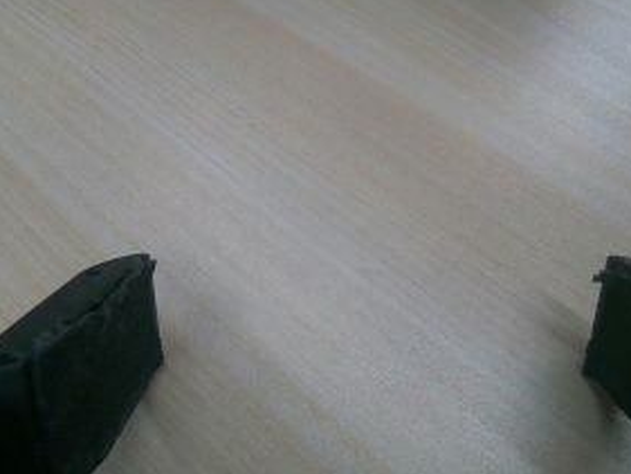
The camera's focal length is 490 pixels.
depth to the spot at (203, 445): 9.2 cm
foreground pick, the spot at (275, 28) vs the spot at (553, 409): the spot at (553, 409)
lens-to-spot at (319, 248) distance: 11.2 cm
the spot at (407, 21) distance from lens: 14.8 cm
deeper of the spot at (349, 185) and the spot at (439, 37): the spot at (439, 37)
